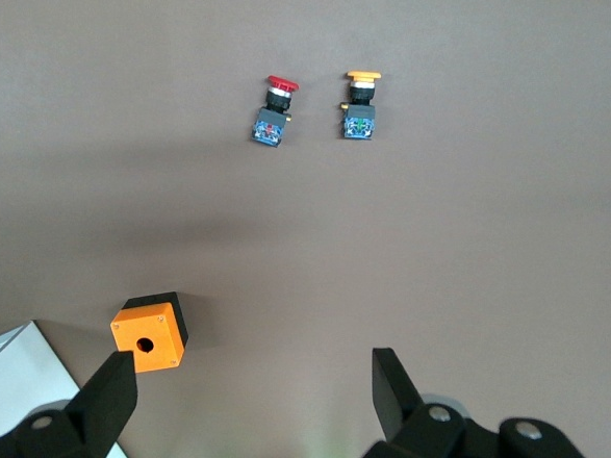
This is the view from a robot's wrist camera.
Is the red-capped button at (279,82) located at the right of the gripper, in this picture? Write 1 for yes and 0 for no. 1
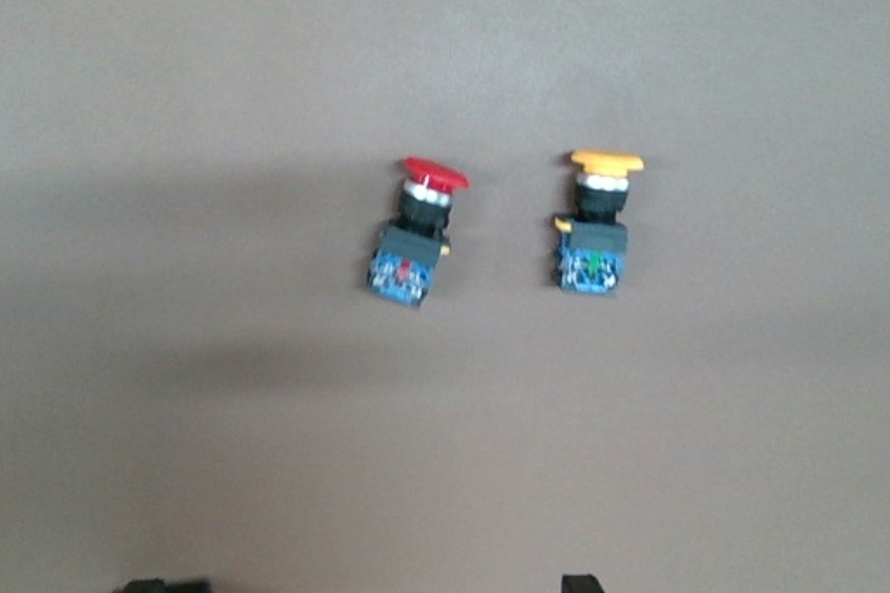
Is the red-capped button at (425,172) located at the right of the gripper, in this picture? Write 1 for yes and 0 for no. 1
